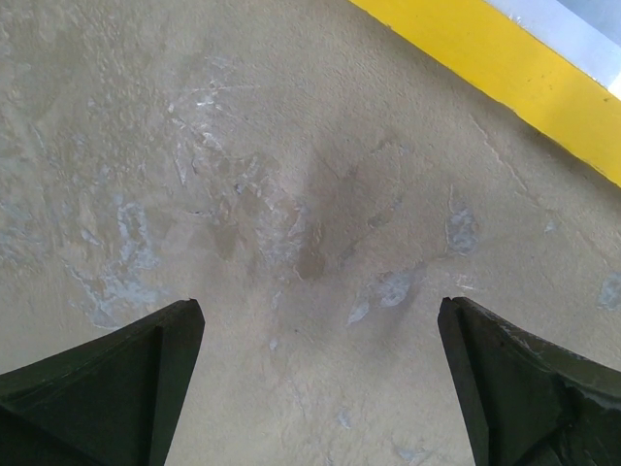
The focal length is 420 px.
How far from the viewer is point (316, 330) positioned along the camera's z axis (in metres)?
0.186

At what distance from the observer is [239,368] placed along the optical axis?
0.200 meters

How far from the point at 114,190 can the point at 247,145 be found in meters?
0.061

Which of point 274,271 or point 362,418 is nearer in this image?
point 274,271

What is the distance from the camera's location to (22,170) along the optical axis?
18.2cm

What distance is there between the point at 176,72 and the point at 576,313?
7.29 inches

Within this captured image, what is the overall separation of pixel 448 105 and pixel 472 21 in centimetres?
3.1

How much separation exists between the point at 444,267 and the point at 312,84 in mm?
88

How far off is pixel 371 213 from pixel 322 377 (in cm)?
8.3

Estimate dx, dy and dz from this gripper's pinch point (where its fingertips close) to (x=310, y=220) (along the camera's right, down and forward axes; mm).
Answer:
(-4, -31, 21)

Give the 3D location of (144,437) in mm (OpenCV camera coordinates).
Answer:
(-42, 52, 109)

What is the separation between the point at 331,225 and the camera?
169 millimetres

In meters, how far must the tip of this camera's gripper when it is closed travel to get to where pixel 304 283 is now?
0.033

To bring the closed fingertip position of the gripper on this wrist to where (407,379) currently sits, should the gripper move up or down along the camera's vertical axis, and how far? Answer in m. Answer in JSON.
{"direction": "down", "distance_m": 0.041}

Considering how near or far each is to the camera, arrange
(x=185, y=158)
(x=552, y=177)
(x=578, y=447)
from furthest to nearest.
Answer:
(x=185, y=158)
(x=552, y=177)
(x=578, y=447)

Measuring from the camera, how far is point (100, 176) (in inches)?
6.97

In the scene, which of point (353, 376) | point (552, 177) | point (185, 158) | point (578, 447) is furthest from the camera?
point (353, 376)

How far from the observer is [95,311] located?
0.201m

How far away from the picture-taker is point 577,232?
153mm

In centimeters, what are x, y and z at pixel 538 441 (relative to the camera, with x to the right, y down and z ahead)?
(4.6, 4.2, 8.0)

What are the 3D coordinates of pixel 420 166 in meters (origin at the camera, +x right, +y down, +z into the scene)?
(0.042, -0.025, 0.155)

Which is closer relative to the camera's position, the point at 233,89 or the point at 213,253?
the point at 233,89

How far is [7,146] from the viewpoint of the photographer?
179mm

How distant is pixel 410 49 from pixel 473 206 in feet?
0.203

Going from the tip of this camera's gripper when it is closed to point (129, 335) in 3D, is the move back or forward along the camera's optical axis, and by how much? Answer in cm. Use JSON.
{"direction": "back", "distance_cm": 4.1}

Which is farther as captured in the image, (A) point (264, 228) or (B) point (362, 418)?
(B) point (362, 418)

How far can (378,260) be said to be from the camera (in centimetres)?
17.0
